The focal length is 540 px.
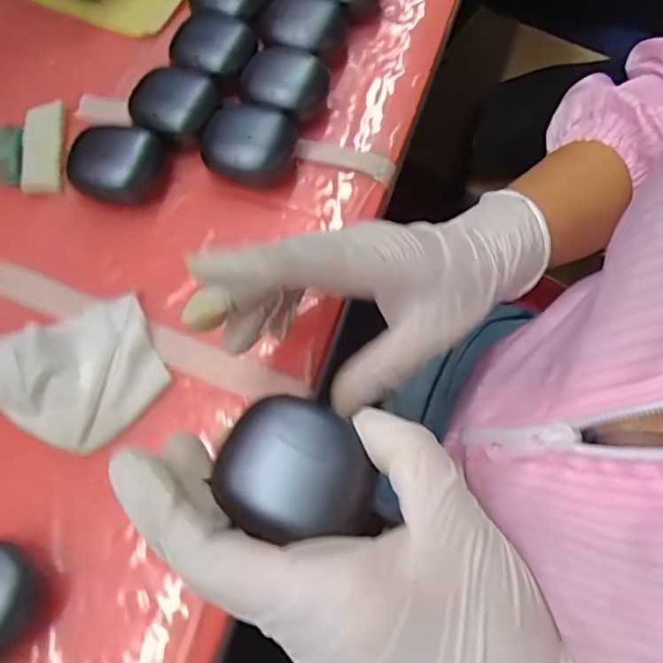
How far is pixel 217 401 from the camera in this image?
294 millimetres

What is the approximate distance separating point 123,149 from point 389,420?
0.250m

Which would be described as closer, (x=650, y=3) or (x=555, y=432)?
(x=555, y=432)

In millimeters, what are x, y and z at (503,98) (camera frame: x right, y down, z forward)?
(186, -251, 587)

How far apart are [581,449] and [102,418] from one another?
0.228 meters

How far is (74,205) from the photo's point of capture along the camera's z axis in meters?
0.339

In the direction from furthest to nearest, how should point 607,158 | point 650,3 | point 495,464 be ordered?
point 650,3 → point 607,158 → point 495,464

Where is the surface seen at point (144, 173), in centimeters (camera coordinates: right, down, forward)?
(-11.5, -9.7, 33.4)

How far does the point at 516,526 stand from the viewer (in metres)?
0.185

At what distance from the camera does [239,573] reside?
0.154m

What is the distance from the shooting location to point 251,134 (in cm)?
33.1

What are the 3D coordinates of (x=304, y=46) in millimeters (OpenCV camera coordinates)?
(-18, -191, 364)

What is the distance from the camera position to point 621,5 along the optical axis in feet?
4.158

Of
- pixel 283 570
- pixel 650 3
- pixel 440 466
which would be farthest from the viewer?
pixel 650 3

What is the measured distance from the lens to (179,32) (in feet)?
1.217

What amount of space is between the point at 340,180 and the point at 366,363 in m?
0.152

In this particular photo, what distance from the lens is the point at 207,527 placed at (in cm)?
16.4

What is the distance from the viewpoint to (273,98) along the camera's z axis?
0.343 metres

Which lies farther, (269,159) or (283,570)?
(269,159)

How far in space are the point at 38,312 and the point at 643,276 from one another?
1.016ft

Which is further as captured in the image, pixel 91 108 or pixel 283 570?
pixel 91 108

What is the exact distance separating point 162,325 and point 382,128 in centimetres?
19.2

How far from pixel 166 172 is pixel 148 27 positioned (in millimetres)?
184
